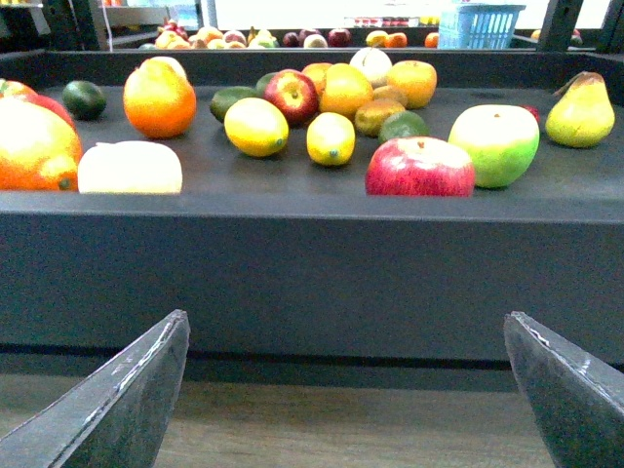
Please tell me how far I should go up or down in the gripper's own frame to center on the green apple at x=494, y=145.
3.2 centimetres down
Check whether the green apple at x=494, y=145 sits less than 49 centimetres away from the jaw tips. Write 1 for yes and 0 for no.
1
